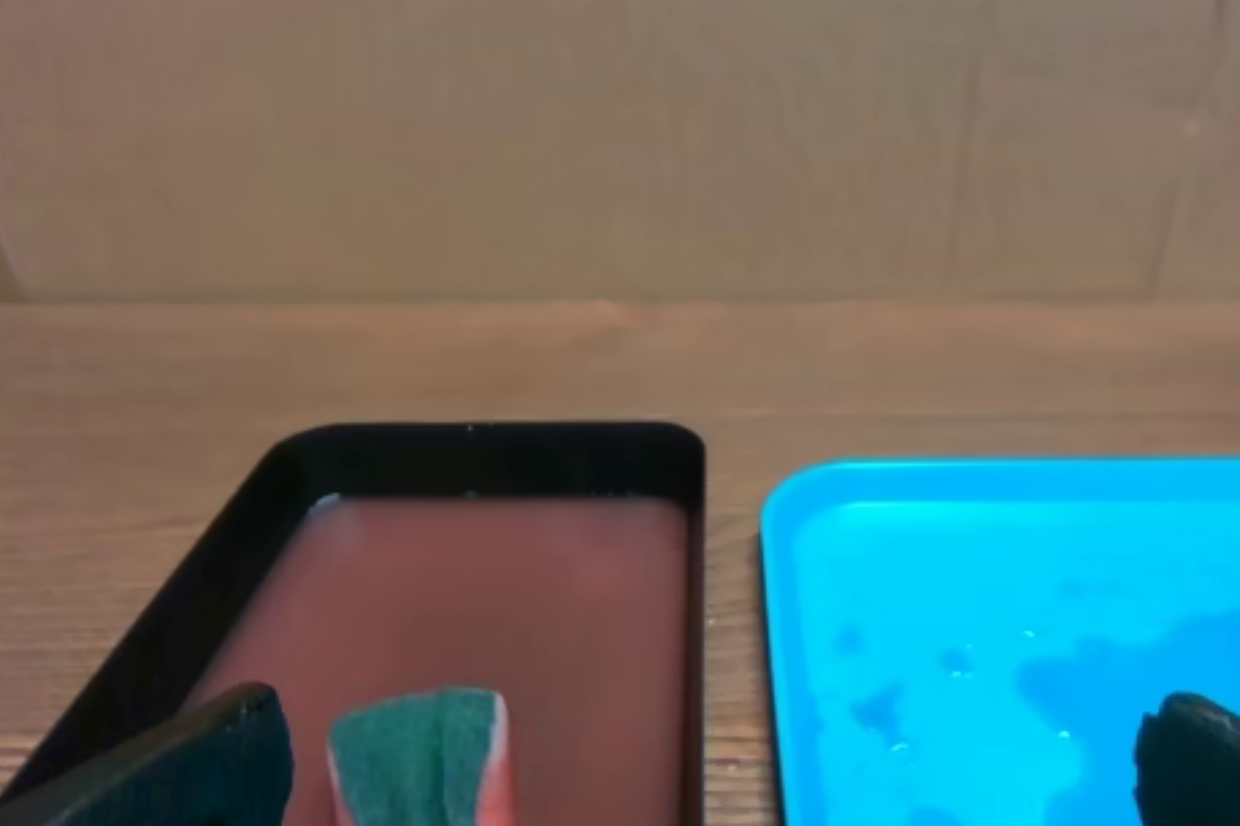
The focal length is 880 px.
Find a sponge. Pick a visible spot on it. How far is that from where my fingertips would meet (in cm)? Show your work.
Where the fingertips would meet: at (711, 734), depth ≈ 9.5 cm
Sponge: at (423, 784), depth ≈ 24.9 cm
Ahead = object depth - fingertip depth = 24.9 - 9.5 = 15.4 cm
Right of the fingertips ≈ -8.3 cm
Down from the fingertips ≈ 6.9 cm
Distance = √(ahead² + right² + down²) = √(15.4² + (-8.3)² + 6.9²) = 18.8 cm
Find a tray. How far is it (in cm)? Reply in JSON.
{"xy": [1005, 597], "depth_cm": 35.0}
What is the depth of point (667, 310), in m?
0.598
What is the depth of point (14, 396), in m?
0.500
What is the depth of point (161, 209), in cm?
59.5
